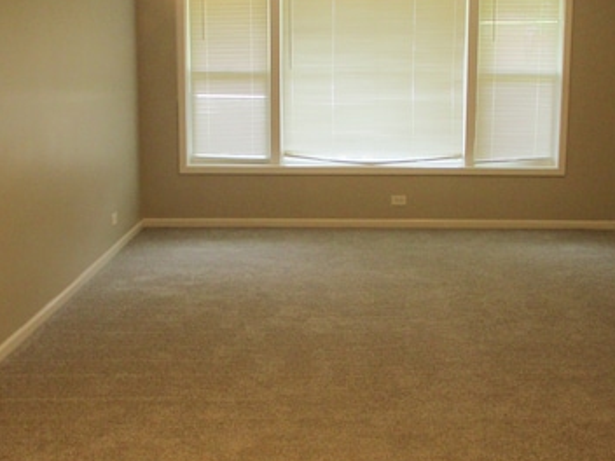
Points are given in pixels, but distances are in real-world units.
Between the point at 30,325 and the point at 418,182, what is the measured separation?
144 inches

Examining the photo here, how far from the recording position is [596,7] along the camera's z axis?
6.92 metres

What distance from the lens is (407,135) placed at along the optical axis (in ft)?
23.9

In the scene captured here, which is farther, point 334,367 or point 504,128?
point 504,128

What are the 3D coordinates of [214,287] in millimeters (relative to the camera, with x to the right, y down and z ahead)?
(-594, 361, 5565)

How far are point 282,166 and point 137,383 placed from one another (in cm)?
357

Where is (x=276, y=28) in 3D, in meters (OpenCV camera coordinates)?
(-0.25, -1.67, 7.13)

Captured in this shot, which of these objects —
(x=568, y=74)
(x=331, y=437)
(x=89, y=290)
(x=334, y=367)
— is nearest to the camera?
(x=331, y=437)

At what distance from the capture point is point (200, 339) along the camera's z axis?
4588 mm

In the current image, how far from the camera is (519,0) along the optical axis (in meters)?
7.03

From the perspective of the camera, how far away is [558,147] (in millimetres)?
7164

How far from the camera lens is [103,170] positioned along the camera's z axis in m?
6.17

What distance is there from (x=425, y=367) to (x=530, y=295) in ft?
4.73

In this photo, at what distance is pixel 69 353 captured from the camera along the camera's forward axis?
4.43 m

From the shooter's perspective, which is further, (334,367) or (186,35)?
(186,35)

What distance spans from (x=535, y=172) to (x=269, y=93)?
2.33 meters

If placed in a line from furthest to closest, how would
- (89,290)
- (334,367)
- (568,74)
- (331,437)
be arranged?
(568,74), (89,290), (334,367), (331,437)

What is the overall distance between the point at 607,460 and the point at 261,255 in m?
3.53

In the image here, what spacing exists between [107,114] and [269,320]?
2.26 m

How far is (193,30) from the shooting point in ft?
23.5

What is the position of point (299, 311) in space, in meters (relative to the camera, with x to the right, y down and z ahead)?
(-0.04, 0.47, 5.04)

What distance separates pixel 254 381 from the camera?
4.01m

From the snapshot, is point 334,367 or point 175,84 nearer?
point 334,367
